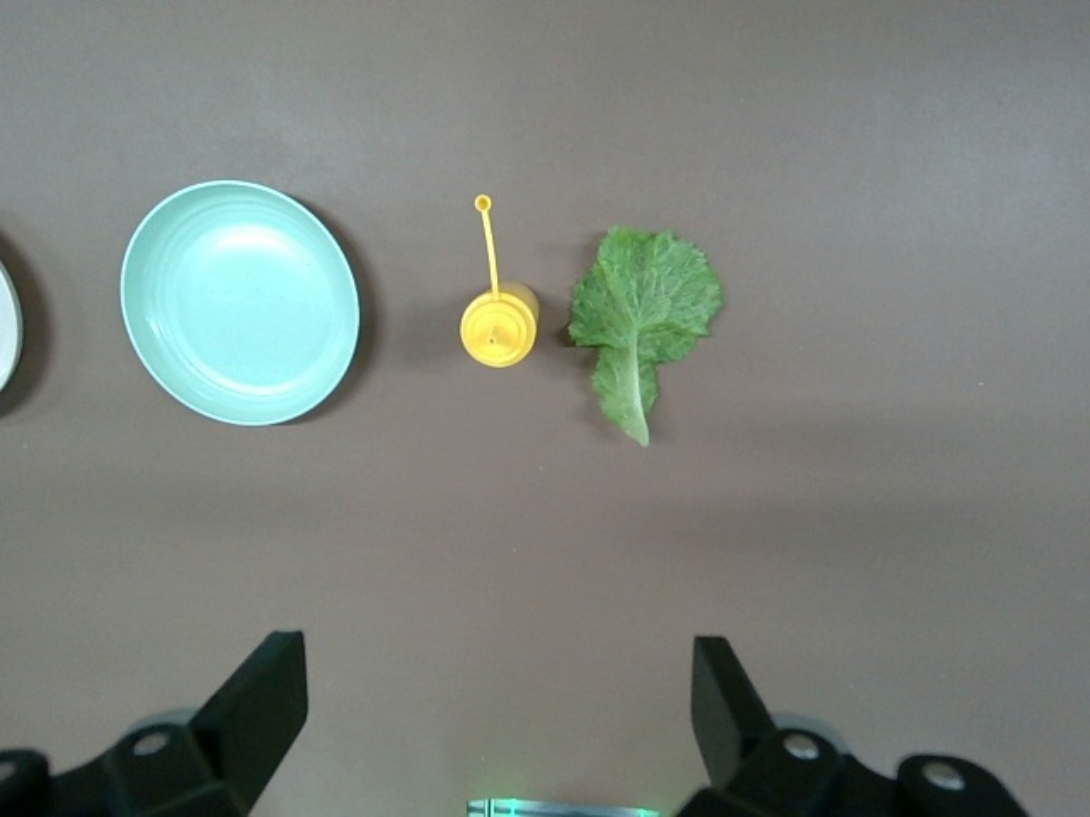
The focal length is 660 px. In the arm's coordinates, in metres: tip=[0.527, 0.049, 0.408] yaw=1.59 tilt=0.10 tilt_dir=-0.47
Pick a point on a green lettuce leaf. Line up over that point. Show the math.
Green lettuce leaf: at (649, 297)
Spot straight below the gripper: (554, 382)
Offset right in the image ≈ 0.077 m
Offset up in the image ≈ 0.073 m
Image right, in the arm's axes = (cos(yaw), sin(yaw)) = (cos(1.59), sin(1.59)) = (-0.019, 1.000)
Image up, in the arm's axes = (-sin(yaw), cos(yaw)) = (-1.000, -0.019)
Move = offset right * image right + offset up * image up = 0.077 * (-0.019, 1.000) + 0.073 * (-1.000, -0.019) = (-0.074, 0.076) m
Target = tip + move = (0.527, 0.049) + (-0.074, 0.076) = (0.453, 0.125) m
Length of the move = sqrt((-0.074)^2 + 0.076^2) = 0.106 m
Lined up before moving (within 0.02 m)? 0.106 >= 0.02, so no
